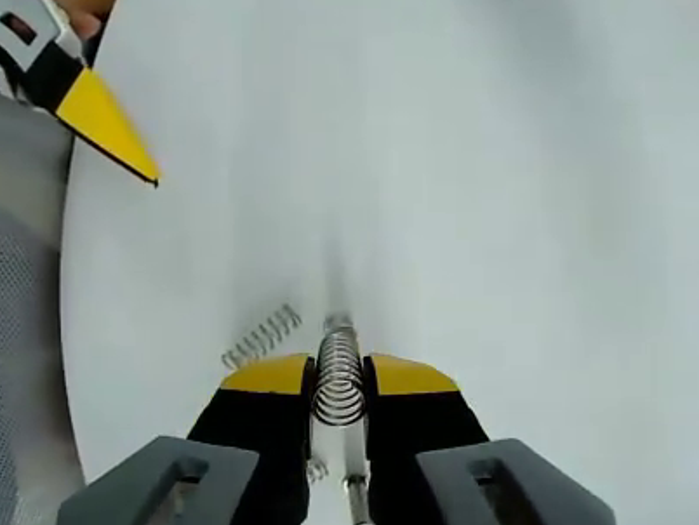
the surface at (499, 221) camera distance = 23.0 centimeters
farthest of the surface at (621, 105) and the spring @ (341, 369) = the surface at (621, 105)
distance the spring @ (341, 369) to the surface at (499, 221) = 15.9 centimeters
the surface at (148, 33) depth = 22.9 centimeters
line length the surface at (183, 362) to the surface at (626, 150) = 38.0 centimeters
